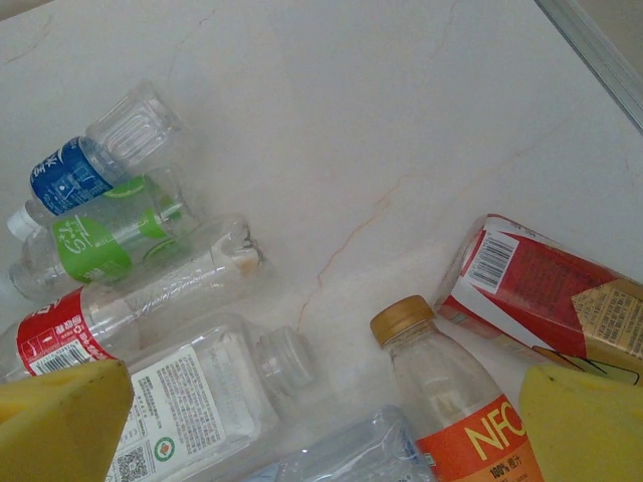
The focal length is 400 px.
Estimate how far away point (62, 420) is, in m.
0.072
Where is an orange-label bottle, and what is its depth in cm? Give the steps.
Position in the image: (457, 412)
Opposite edges: (408, 418), (494, 381)
Size in pixels = sqrt((494 - 408)^2 + (418 - 381)^2) = 94 px
True size: about 5.3 cm
Distance from the camera = focal length * true size / size in pixels = 400 * 5.3 / 94 = 22.6 cm
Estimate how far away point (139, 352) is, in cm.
25.8
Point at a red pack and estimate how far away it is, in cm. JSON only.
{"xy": [532, 281], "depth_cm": 21.5}
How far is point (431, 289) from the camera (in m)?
0.285
